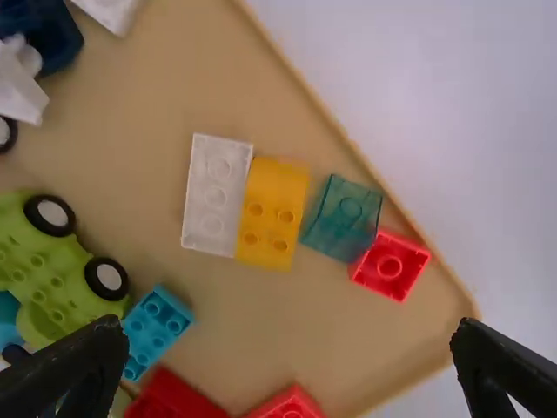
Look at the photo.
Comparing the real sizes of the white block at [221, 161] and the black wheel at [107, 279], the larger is the white block.
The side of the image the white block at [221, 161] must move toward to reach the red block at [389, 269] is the right.
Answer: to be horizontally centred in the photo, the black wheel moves right.
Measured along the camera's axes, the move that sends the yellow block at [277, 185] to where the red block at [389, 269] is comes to 6.0 cm to the right, 4.5 cm down and 0.7 cm forward.
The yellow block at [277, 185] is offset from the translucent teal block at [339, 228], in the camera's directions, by 3.4 cm to the left, 2.3 cm up and 1.1 cm back.
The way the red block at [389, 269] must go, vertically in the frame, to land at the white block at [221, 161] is up.
